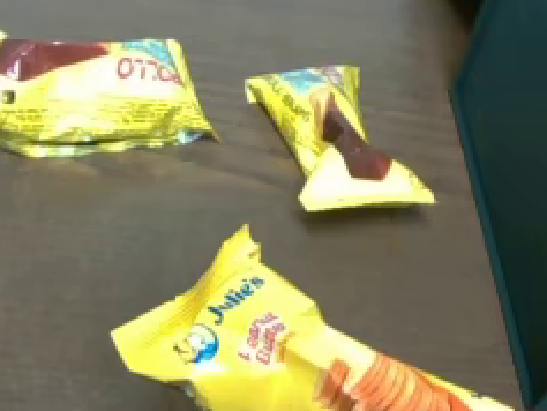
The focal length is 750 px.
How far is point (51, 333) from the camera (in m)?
0.259
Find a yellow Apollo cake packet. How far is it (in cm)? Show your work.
Pixel: (61, 95)
Edges: (81, 152), (89, 42)
Size in the image = sqrt((89 - 81)^2 + (152 - 42)^2) = 110 px
Actual size: about 4.6 cm
Depth = focal length * actual size / size in the image = 750 * 4.6 / 110 = 31.4 cm
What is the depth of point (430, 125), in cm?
35.1
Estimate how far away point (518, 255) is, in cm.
27.7
